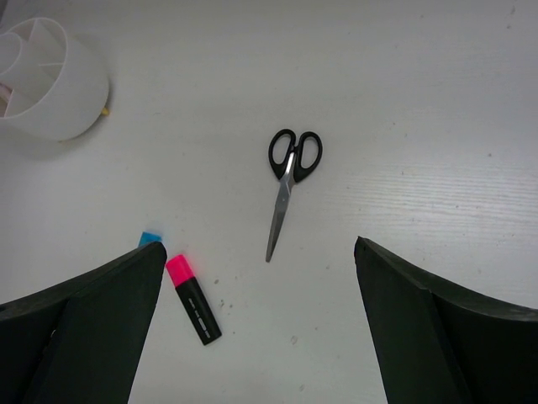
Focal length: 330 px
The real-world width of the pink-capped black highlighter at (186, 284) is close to 25 mm.
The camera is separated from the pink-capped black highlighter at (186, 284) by 377 mm.
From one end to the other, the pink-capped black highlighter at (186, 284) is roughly 103 mm.
